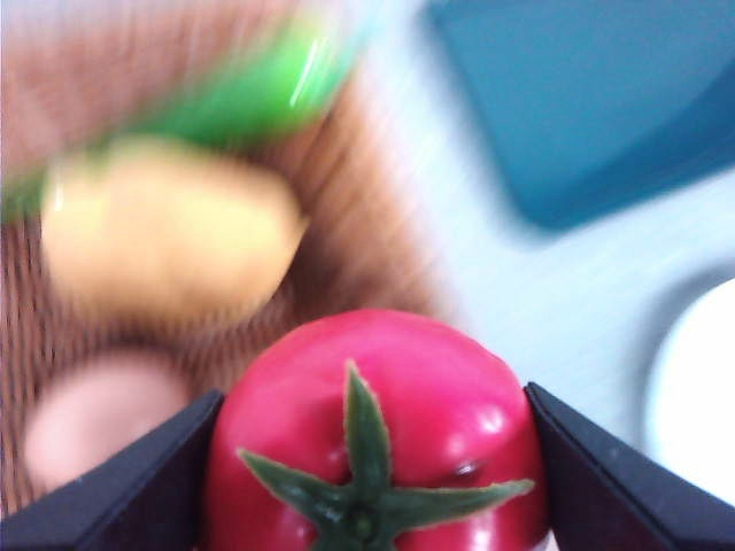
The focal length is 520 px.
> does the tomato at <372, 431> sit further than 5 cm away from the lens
Yes
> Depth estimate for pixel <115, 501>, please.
It's 7.9 cm away.
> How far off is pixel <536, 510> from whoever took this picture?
Depth: 10.7 cm.
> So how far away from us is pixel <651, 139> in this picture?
About 33.0 cm from the camera.
